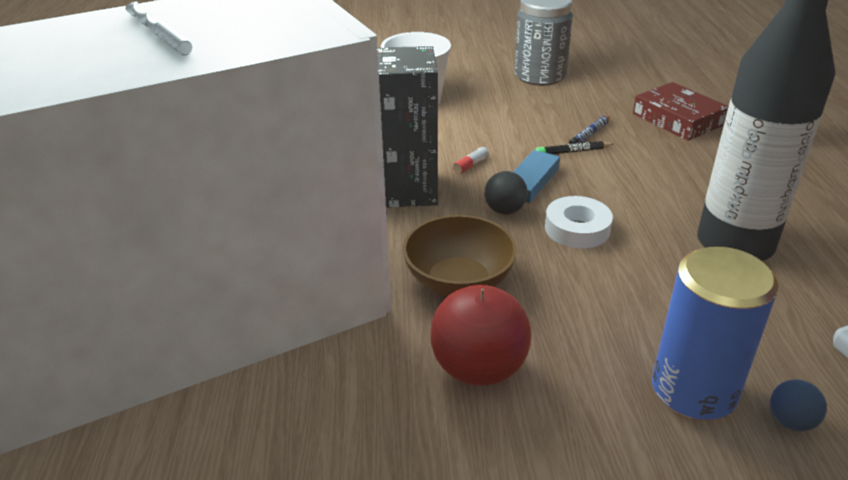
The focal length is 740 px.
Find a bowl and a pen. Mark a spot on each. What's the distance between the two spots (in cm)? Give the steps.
Bowl: pixel (459, 253), depth ≈ 72.8 cm
Pen: pixel (589, 130), depth ≈ 92.0 cm
Difference in the image plane ≈ 22.6 cm
Depth difference = 92.0 - 72.8 = 19.2 cm
Straight-line distance = √(difference in the image plane² + depth difference²) = √(22.6² + 19.2²) = 29.7 cm
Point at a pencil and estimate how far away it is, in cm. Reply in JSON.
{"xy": [574, 147], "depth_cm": 89.1}
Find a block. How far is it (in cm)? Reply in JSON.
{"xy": [537, 171], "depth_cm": 83.0}
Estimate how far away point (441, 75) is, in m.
0.968
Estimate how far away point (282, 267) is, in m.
0.582
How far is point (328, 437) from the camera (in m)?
0.558
